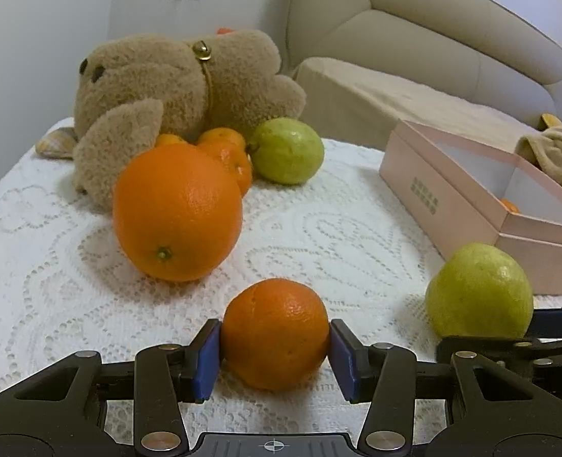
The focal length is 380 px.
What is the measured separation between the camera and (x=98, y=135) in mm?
232

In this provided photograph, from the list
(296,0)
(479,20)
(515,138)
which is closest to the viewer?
(515,138)

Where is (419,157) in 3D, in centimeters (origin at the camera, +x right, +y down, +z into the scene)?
(12.8, -6.6, 33.1)

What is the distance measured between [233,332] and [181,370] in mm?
35

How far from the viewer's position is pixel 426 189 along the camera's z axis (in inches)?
12.43

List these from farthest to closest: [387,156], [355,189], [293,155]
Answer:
[387,156], [355,189], [293,155]

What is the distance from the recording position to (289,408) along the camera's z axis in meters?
0.145

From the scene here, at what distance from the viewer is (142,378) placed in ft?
0.271

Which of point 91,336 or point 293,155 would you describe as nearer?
point 91,336

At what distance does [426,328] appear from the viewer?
20.8cm

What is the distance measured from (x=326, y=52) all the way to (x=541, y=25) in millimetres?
1425

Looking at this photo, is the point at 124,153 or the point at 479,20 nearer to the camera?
the point at 124,153

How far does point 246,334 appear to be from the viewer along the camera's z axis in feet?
0.422

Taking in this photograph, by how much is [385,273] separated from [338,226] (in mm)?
58

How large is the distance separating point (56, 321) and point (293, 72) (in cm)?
143.2

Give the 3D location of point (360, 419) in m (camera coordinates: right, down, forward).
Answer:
(0.035, 0.082, 0.147)

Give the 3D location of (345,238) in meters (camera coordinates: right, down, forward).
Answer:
(0.047, 0.007, 0.277)

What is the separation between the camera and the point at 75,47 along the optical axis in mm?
959

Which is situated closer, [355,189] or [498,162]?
[355,189]

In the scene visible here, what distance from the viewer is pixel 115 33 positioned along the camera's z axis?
52.88 inches

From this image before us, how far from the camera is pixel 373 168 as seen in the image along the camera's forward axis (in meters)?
0.422

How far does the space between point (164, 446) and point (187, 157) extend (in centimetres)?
14.6
